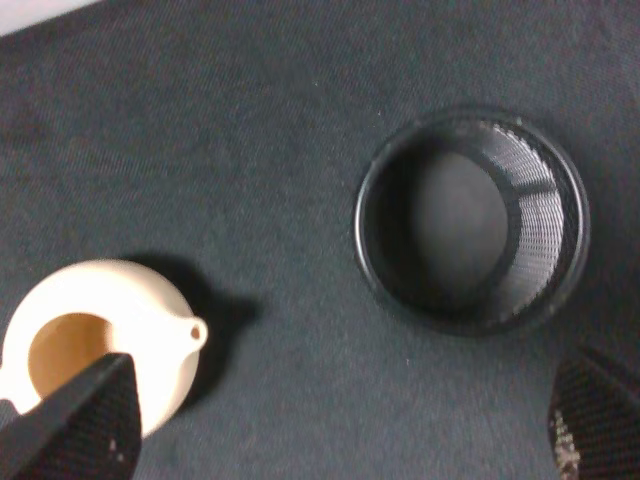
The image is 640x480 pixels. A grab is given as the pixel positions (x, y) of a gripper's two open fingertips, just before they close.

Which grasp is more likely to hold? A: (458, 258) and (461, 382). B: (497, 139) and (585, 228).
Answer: A

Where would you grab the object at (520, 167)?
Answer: [[451, 93], [455, 167]]

